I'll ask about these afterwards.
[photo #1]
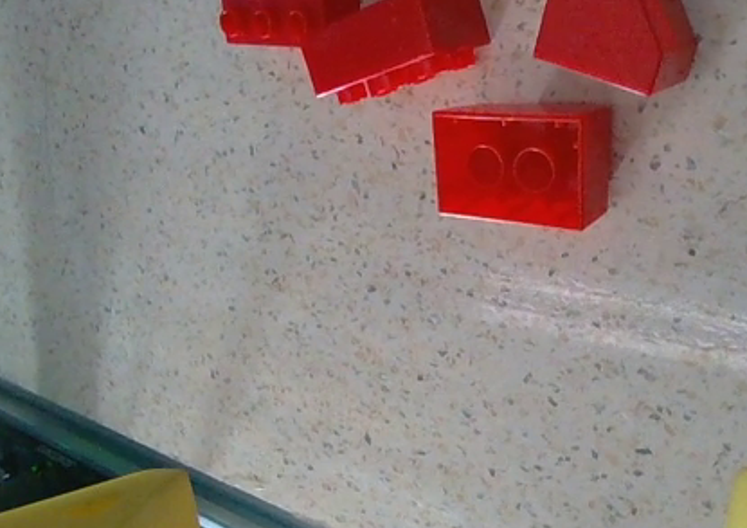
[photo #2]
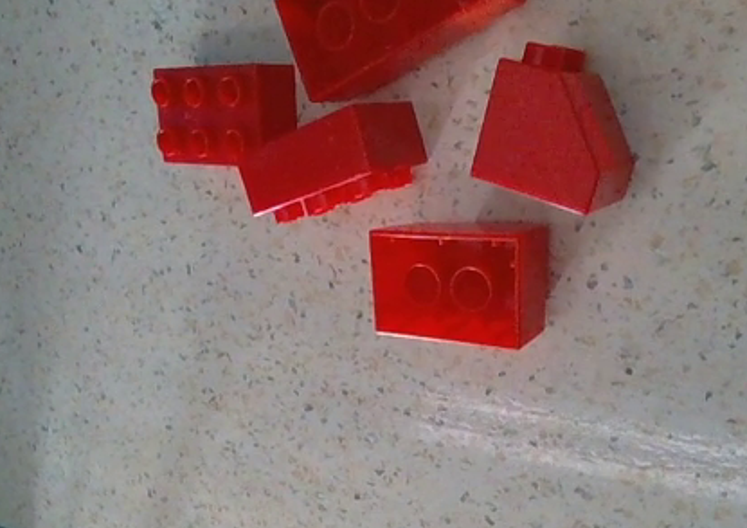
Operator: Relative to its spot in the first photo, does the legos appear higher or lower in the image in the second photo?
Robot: lower
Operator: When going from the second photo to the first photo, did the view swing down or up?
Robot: down
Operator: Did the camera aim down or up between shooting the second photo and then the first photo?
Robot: down
